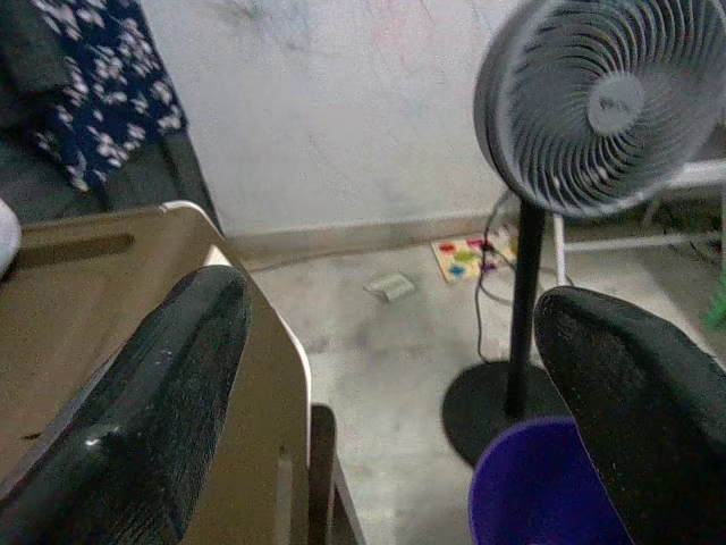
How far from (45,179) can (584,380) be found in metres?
0.92

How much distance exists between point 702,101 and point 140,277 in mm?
575

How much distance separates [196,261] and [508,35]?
38.1 cm

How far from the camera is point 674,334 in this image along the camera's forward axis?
0.234 ft

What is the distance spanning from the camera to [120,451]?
0.178 ft

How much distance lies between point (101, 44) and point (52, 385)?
2.934ft

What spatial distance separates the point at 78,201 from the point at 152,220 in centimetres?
65.2

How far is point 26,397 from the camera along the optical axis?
22.4cm

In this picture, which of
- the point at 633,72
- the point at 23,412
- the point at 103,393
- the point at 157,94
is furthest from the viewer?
the point at 157,94

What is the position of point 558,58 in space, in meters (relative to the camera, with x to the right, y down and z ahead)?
(0.194, -0.218, 0.465)

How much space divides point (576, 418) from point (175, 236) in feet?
0.93

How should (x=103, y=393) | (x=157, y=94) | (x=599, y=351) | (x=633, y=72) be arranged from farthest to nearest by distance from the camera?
(x=157, y=94)
(x=633, y=72)
(x=599, y=351)
(x=103, y=393)

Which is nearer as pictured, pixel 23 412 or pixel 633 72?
pixel 23 412

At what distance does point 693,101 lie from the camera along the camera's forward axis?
49.4 cm

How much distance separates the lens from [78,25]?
812mm

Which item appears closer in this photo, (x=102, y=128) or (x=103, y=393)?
(x=103, y=393)

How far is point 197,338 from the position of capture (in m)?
0.07

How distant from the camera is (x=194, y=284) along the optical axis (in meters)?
0.08

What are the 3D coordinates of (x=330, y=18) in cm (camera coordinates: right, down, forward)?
(-9.0, -62.4, 112.2)

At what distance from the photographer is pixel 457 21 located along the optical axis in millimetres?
1123

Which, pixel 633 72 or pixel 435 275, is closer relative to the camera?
pixel 633 72

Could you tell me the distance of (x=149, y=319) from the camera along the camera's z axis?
7.3 centimetres

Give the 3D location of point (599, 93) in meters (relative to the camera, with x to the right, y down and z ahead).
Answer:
(0.244, -0.189, 0.481)
